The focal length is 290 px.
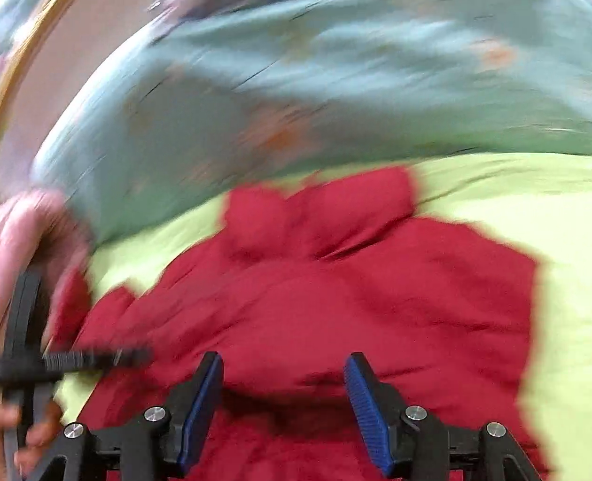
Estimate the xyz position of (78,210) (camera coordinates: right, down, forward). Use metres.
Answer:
(-0.509, -0.093, 0.549)

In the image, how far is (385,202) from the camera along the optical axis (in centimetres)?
31.7

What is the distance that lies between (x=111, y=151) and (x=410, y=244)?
50.7 cm

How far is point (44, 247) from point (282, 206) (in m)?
0.649

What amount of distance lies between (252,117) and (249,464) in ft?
1.314

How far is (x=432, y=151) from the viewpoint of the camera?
14.17 inches

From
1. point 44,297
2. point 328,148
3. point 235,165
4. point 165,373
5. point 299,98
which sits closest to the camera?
point 44,297

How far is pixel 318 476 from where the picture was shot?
0.157m

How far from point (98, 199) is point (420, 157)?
61.1cm

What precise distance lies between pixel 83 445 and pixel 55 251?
2.525ft

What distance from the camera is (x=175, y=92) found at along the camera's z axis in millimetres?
360

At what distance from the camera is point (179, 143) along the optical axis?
41.9cm

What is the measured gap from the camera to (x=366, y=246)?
31.0 cm

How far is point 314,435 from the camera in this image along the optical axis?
18.7 centimetres

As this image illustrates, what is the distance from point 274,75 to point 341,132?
11.7cm

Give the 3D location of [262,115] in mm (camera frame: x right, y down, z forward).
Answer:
(-43, -172, 371)

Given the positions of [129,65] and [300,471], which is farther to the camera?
[129,65]

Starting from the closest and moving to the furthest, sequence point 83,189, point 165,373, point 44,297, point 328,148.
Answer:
point 44,297
point 165,373
point 328,148
point 83,189

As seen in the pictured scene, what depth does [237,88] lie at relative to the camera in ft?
1.139

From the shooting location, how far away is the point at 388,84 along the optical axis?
31.5cm

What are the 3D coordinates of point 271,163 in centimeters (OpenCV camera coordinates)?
(-3.6, -11.6, 42.8)

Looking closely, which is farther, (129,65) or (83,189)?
(83,189)
